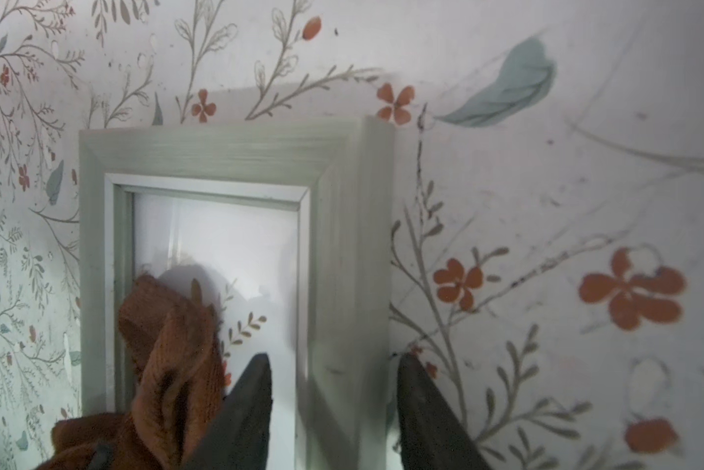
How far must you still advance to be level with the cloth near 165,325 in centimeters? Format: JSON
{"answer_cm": 2.5}
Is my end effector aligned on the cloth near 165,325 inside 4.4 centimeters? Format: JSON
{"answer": false}
